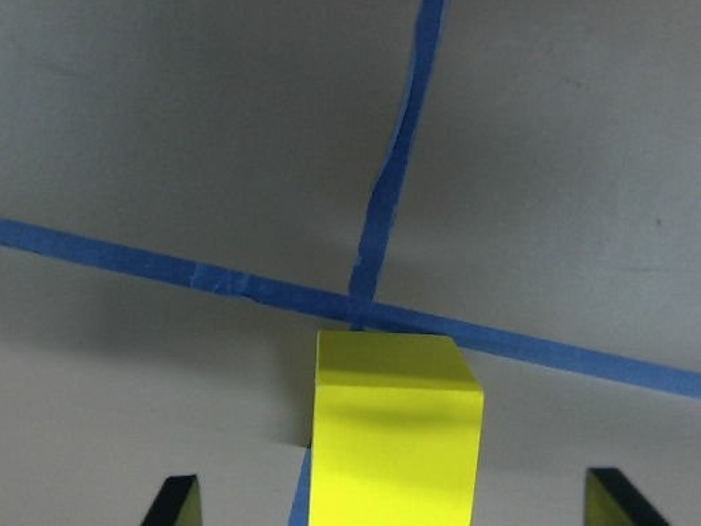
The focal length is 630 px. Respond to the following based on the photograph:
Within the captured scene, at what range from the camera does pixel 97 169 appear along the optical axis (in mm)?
215

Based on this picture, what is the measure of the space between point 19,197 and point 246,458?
0.124 metres

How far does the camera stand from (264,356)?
0.756 ft

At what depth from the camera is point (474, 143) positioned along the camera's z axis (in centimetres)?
21.8

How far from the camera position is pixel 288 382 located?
9.16 inches

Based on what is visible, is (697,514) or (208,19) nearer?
(208,19)

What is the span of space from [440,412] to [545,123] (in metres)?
0.106

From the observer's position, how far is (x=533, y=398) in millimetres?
238

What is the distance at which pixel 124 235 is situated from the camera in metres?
0.220

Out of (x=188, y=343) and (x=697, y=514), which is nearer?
(x=188, y=343)

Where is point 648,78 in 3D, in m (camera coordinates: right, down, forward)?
(0.102, -0.063, 0.215)

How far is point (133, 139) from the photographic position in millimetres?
213

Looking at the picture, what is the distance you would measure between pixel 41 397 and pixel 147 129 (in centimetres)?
10.6

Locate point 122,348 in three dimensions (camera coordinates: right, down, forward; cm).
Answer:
(-8.3, 3.1, 22.8)

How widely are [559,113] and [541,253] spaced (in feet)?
0.161

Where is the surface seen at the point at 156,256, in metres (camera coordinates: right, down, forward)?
(-0.069, -0.002, 0.222)

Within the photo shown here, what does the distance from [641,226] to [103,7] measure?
19.9 centimetres

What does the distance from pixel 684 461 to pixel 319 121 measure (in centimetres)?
18.9

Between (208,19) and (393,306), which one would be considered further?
(393,306)

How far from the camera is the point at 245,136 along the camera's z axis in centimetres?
21.5

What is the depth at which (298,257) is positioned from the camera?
0.734 feet
